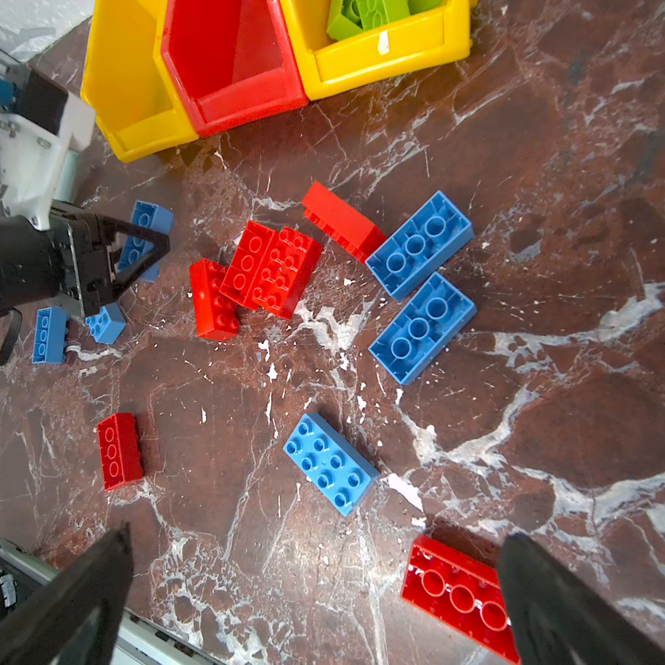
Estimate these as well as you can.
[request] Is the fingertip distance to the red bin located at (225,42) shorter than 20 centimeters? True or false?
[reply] False
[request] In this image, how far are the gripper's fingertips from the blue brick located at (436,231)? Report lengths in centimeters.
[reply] roughly 21.5 centimeters
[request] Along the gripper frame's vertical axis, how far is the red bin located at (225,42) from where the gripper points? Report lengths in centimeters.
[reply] Up 16.4 centimeters
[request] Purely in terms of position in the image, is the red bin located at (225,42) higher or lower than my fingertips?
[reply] Higher
